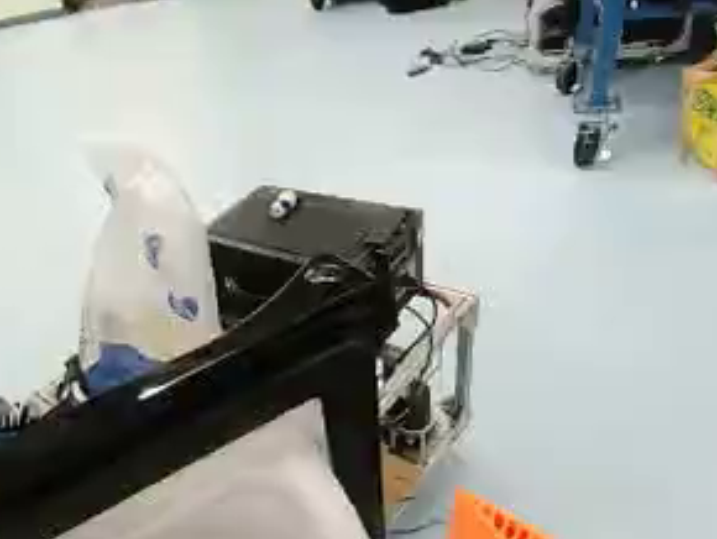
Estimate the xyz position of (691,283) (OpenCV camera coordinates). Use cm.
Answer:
(74.4, 4.8, 157.1)

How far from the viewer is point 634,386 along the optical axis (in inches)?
50.69

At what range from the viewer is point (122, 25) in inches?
218.13

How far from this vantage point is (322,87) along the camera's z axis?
3.18 meters

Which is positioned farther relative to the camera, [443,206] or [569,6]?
[569,6]

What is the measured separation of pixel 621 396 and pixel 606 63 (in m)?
1.11

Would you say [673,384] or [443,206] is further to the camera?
[443,206]

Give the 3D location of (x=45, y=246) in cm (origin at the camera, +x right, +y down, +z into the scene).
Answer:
(-118.0, -10.5, 209.4)

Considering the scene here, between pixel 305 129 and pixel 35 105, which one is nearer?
pixel 305 129

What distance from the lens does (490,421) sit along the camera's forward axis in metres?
1.23

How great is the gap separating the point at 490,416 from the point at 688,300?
22.74 inches

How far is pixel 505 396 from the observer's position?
1283mm

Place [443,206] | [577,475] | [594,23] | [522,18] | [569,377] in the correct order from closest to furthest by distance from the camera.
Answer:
[577,475], [569,377], [443,206], [594,23], [522,18]

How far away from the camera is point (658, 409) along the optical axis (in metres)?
1.23

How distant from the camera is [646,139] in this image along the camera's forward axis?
2246 mm

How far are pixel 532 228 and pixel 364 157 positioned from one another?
803 mm

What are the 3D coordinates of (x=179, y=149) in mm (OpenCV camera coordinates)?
(-826, -552, 2727)

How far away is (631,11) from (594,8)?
1.716ft

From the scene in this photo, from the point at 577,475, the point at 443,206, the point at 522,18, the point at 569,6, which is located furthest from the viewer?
the point at 522,18

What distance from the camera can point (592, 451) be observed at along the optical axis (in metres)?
1.15

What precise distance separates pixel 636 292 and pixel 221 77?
278.0 centimetres

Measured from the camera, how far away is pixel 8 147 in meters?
3.15

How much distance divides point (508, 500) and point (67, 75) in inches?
174.81
